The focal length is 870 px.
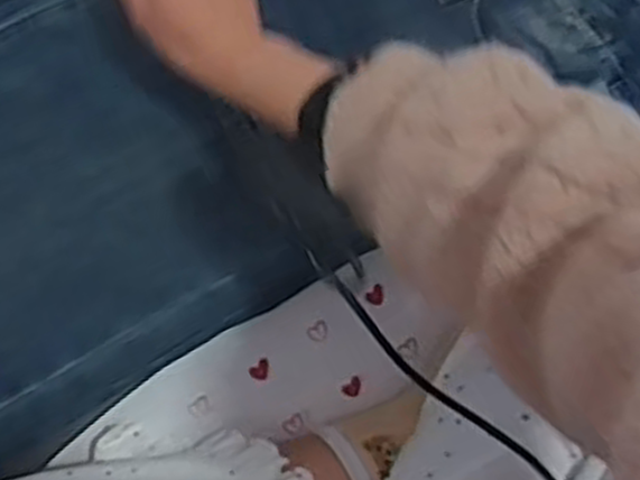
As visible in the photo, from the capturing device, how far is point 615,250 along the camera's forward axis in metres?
0.35

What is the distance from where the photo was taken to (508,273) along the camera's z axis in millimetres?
384

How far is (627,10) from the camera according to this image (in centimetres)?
64.0

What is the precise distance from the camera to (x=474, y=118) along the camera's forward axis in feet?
1.35

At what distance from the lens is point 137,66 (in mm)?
559

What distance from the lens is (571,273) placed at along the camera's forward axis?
1.205 feet

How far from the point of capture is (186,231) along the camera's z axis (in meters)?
0.56

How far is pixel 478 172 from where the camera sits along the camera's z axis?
0.40 metres

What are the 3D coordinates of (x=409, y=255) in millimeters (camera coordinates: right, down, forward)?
(40, 6, 434)

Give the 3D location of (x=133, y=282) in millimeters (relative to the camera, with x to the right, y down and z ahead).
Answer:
(-121, 27, 547)

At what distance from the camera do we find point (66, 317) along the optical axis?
54.1cm

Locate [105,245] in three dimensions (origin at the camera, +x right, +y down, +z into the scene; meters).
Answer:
(-0.140, 0.003, 0.548)

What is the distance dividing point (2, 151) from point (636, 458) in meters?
0.41
